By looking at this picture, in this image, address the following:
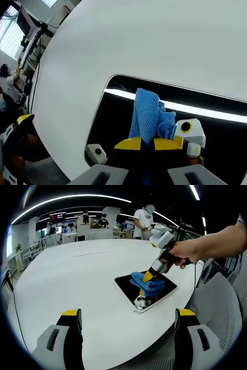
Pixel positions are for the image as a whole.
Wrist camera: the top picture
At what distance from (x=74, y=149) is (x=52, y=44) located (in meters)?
0.637

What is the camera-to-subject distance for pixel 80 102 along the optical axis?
0.210 meters

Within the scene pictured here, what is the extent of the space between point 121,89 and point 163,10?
187mm

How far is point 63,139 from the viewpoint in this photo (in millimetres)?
210

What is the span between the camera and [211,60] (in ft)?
0.391

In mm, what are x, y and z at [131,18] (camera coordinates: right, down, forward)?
(13, -162, 218)

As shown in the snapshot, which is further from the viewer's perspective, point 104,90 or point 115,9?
point 115,9

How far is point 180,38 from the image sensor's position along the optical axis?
151 mm

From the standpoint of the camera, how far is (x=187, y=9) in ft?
0.524

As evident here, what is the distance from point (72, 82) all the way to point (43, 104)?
0.534 feet

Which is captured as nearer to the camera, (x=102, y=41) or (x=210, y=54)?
(x=210, y=54)

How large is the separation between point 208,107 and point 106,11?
35.5cm

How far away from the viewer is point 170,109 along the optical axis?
0.421ft

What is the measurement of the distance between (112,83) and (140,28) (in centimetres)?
12.0

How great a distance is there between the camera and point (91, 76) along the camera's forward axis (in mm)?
215

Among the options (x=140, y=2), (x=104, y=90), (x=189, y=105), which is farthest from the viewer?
(x=140, y=2)

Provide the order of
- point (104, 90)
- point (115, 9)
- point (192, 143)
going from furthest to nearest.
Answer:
1. point (115, 9)
2. point (104, 90)
3. point (192, 143)

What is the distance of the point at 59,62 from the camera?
0.318 m

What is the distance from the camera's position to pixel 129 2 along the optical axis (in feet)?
0.829

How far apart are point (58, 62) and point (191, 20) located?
0.381 meters

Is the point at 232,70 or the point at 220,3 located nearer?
the point at 232,70

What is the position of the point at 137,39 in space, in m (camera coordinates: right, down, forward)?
(0.023, -0.093, 0.189)

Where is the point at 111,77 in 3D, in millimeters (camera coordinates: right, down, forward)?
(-20, -24, 189)
